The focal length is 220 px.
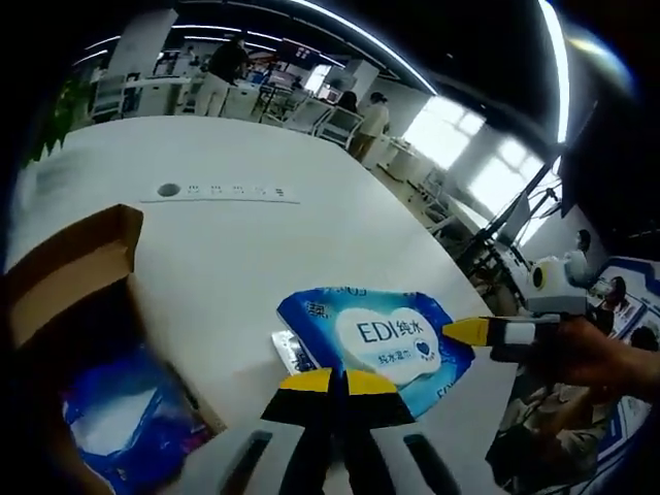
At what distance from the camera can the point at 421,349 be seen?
0.530 ft

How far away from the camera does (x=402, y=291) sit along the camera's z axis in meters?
0.366

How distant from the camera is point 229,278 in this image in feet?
0.738

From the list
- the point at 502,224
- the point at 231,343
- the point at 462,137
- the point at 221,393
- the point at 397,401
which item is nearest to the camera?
the point at 397,401

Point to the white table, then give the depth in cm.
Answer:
(249, 248), 27.0 cm

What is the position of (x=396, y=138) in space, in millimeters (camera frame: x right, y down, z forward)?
(1075, -2450, 3512)

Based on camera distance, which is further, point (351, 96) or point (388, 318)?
point (351, 96)

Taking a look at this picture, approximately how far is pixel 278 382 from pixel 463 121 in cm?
472.6

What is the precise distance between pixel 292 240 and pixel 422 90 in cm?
512.9

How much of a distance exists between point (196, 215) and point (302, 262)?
0.576 ft

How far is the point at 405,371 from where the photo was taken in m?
0.136

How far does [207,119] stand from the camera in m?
0.537

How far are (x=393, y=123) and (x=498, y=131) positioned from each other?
2.235 meters

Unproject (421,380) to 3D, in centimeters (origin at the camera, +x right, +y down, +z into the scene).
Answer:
(6.0, 8.4, 13.8)

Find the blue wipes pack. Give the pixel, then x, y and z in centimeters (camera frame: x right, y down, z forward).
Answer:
(376, 340), at (2.6, 5.1, 14.3)

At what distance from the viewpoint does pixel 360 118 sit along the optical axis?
2.243m

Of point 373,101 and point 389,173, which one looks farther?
point 389,173

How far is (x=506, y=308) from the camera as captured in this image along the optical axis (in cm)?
115.7

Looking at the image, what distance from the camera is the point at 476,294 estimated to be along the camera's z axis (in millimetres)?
539
